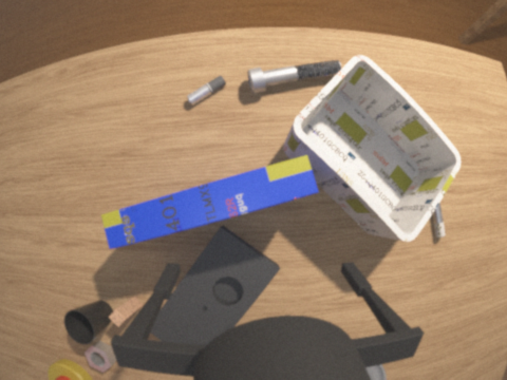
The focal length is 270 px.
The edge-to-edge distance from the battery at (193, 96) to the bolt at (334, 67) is 2.8 cm.
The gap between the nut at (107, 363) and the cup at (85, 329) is 2.9 cm.
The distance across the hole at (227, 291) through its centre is 3.4 cm.
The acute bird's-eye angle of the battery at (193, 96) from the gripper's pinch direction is 33 degrees.
